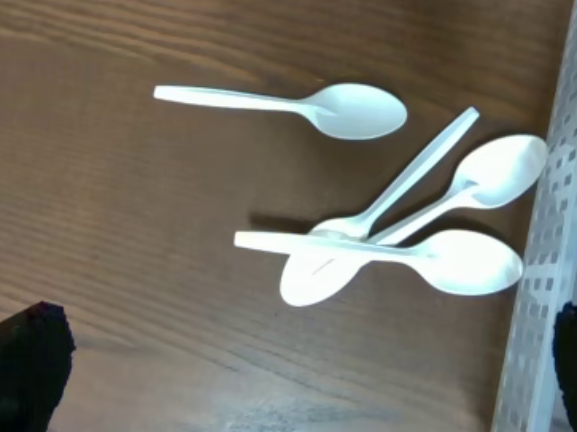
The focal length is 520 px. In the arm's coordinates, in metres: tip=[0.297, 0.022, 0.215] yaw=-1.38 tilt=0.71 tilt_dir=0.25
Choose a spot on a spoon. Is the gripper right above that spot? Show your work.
Spoon: pixel (353, 110)
Where the gripper would land: (322, 300)
Gap right in the picture ≈ 0.020 m
Gap up in the picture ≈ 0.117 m
Picture right, in the arm's axes = (cos(yaw), sin(yaw)) = (cos(-1.38), sin(-1.38)) = (0.190, -0.982)
Picture up, in the arm's axes = (-sin(yaw), cos(yaw)) = (0.982, 0.190)
Move = gap right * picture right + gap up * picture up = 0.020 * (0.190, -0.982) + 0.117 * (0.982, 0.190) = (0.119, 0.003) m
Goal = tip + move = (0.297, 0.022) + (0.119, 0.003) = (0.416, 0.025) m
Length of the move = sqrt(0.119^2 + 0.003^2) = 0.119 m
Lined up (within 0.02 m)? 0.119 >= 0.02, so no
